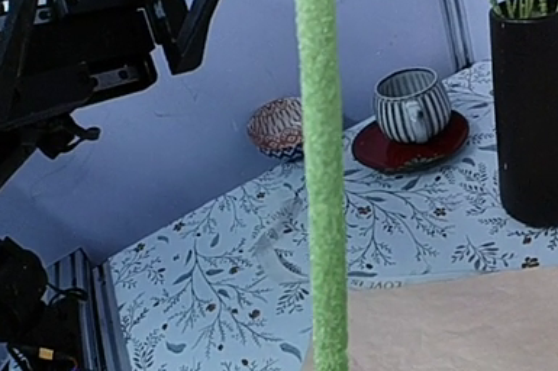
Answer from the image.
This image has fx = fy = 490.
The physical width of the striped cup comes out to 0.10 m.
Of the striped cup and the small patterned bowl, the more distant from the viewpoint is the small patterned bowl.
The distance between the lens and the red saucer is 0.63 m.
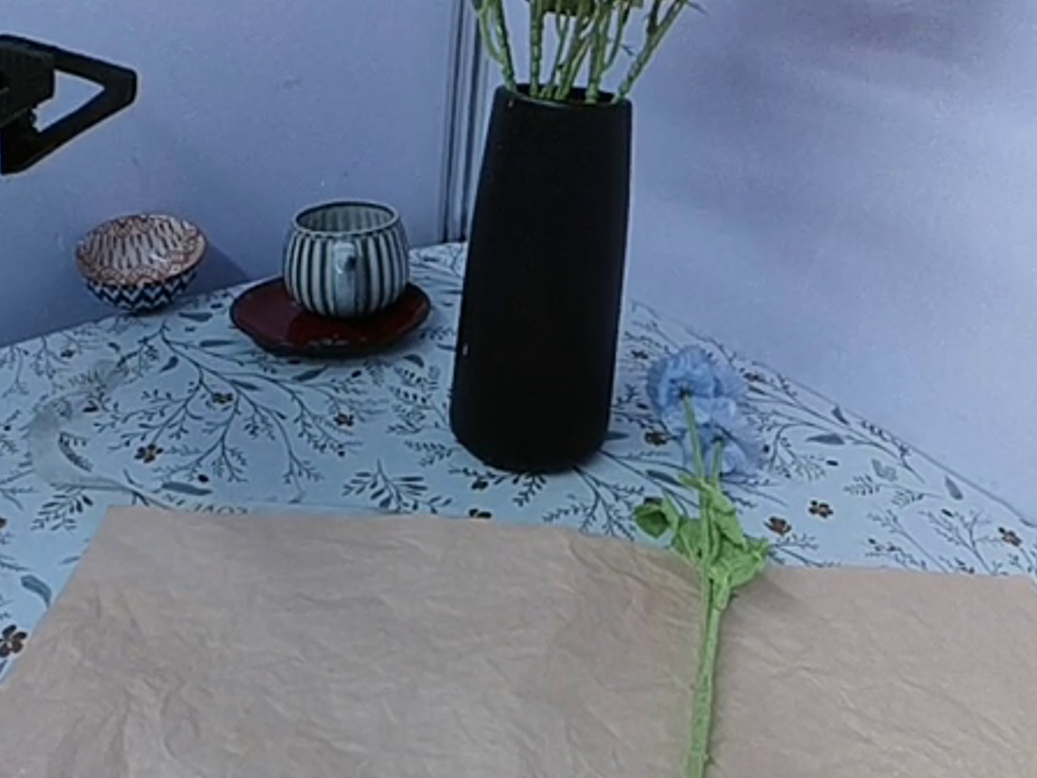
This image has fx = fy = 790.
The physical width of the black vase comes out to 0.08 m.
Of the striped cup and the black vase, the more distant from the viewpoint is the striped cup.
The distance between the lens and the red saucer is 0.59 m.
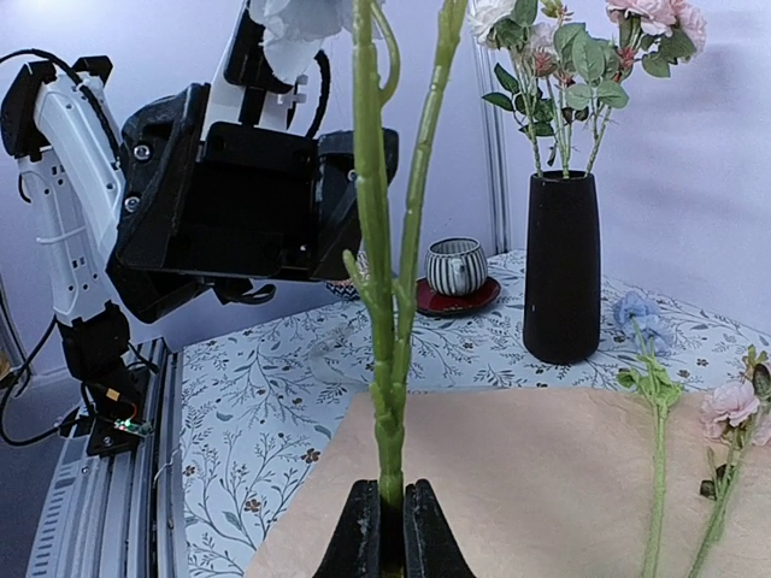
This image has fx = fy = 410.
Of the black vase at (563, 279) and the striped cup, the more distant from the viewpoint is the striped cup.
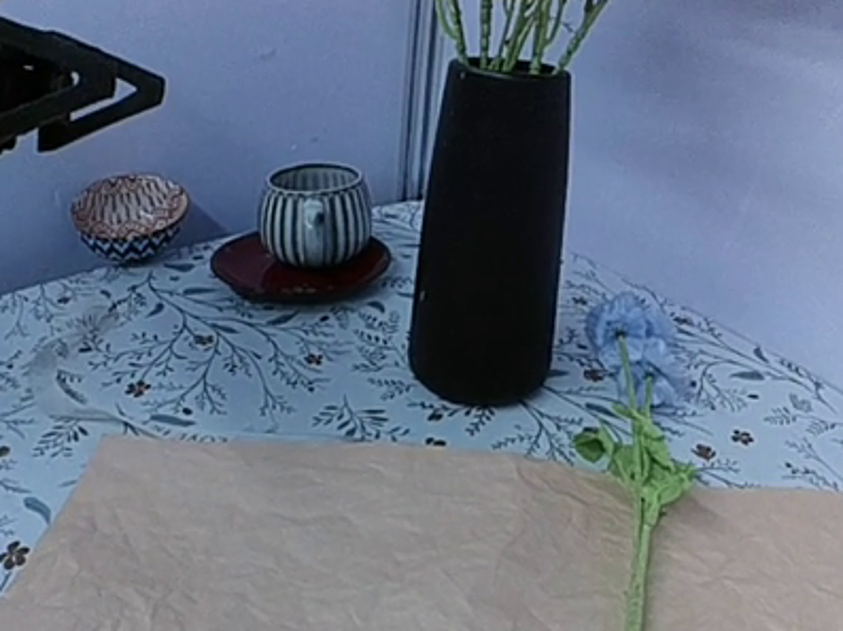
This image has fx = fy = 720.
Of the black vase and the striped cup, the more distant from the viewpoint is the striped cup.
